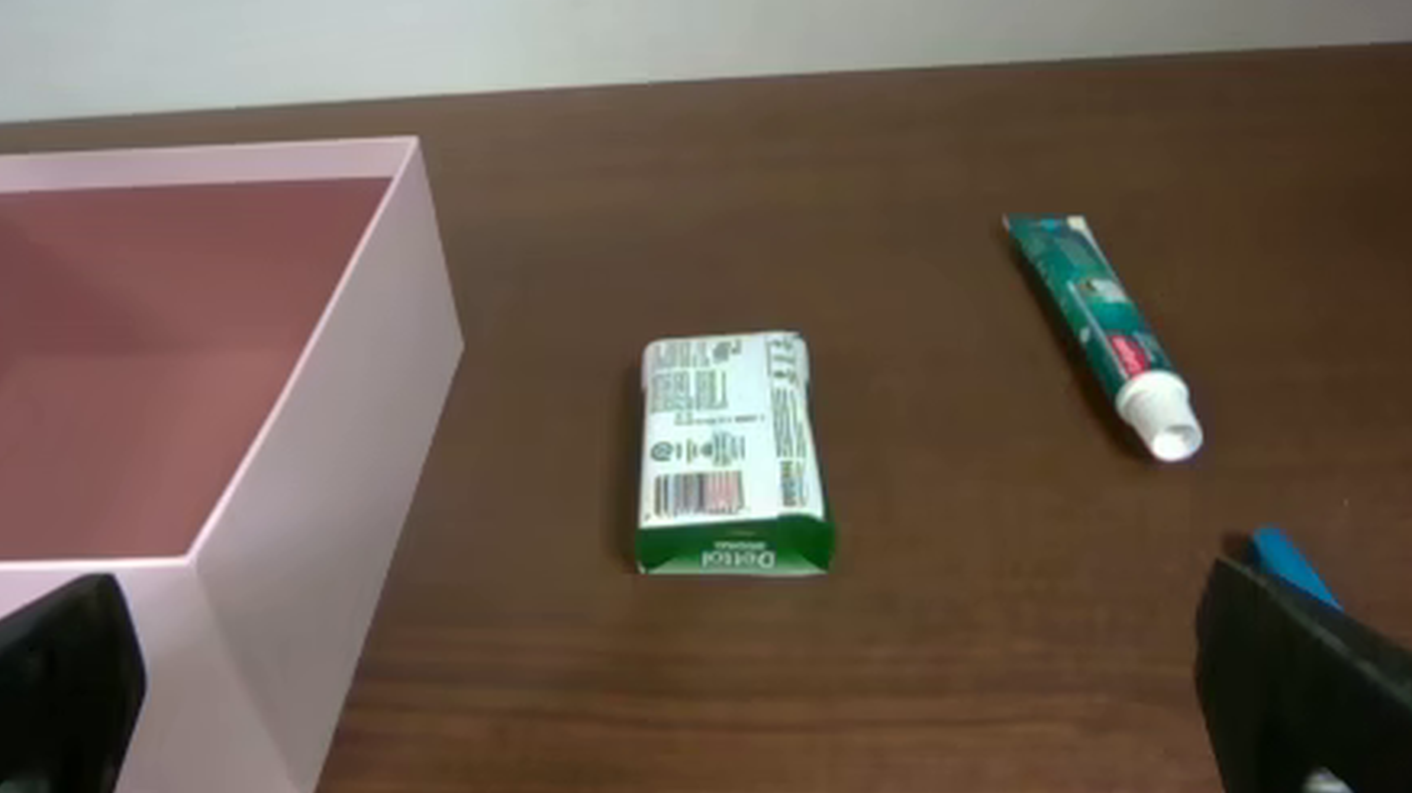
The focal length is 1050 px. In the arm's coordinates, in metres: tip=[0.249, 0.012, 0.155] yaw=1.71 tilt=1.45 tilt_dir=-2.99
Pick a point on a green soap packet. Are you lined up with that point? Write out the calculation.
Green soap packet: at (730, 520)
Spot straight below the gripper: below the picture
Offset right in the picture ≈ 0.013 m
Offset up in the picture ≈ 0.146 m
Picture right, in the arm's axes = (cos(yaw), sin(yaw)) = (cos(1.71), sin(1.71)) = (-0.139, 0.990)
Picture up, in the arm's axes = (-sin(yaw), cos(yaw)) = (-0.990, -0.139)
Move = offset right * picture right + offset up * picture up = 0.013 * (-0.139, 0.990) + 0.146 * (-0.990, -0.139) = (-0.146, -0.007) m
Goal = tip + move = (0.249, 0.012) + (-0.146, -0.007) = (0.103, 0.005) m
Distance to move = sqrt((-0.146)^2 + (-0.007)^2) = 0.146 m
Lined up (within 0.02 m)? 0.146 >= 0.02, so no
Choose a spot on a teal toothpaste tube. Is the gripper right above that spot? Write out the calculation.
Teal toothpaste tube: at (1052, 236)
Spot straight below the gripper: below the picture
Offset right in the picture ≈ 0.153 m
Offset up in the picture ≈ 0.299 m
Picture right, in the arm's axes = (cos(yaw), sin(yaw)) = (cos(1.71), sin(1.71)) = (-0.139, 0.990)
Picture up, in the arm's axes = (-sin(yaw), cos(yaw)) = (-0.990, -0.139)
Move = offset right * picture right + offset up * picture up = 0.153 * (-0.139, 0.990) + 0.299 * (-0.990, -0.139) = (-0.317, 0.110) m
Goal = tip + move = (0.249, 0.012) + (-0.317, 0.110) = (-0.068, 0.122) m
Distance to move = sqrt((-0.317)^2 + 0.110^2) = 0.336 m
Lined up (within 0.02 m)? 0.336 >= 0.02, so no
